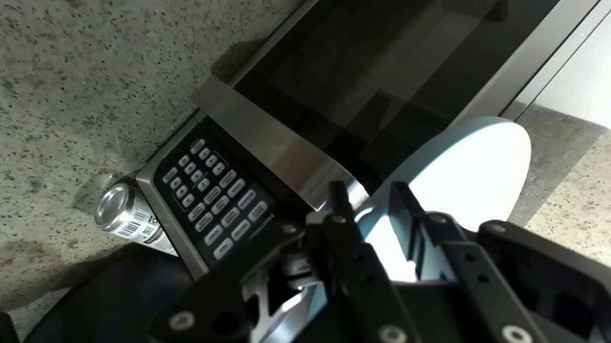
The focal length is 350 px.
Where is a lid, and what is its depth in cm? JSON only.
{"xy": [115, 198], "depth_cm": 36.6}
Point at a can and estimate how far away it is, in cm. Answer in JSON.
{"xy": [124, 217], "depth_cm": 35.4}
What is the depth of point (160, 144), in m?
0.39
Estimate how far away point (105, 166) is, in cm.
36.8
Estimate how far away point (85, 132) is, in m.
0.34
